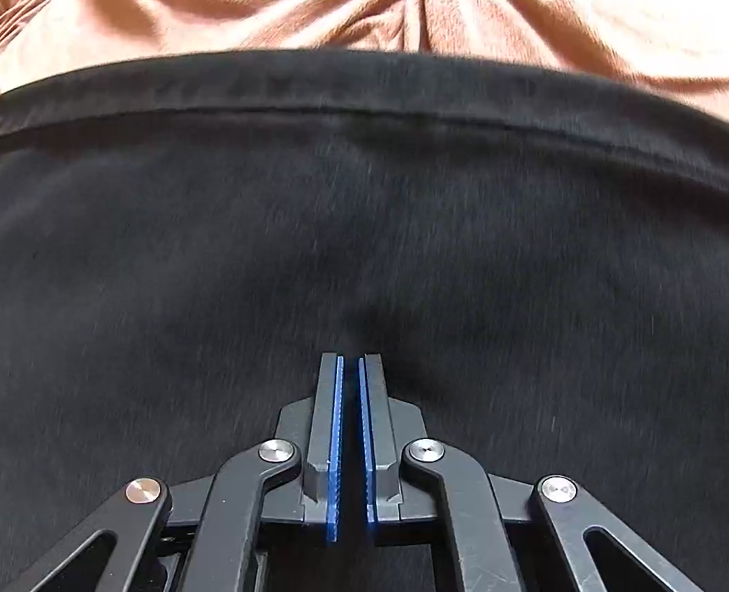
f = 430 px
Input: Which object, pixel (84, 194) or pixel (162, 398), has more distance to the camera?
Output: pixel (84, 194)
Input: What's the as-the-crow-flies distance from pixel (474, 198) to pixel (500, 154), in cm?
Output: 1.8 cm
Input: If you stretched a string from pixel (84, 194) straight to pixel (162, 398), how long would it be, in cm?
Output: 9.2 cm
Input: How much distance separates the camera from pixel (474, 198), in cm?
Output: 12.9 cm
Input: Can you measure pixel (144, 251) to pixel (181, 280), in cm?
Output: 2.1 cm
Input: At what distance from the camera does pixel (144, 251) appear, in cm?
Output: 14.2 cm
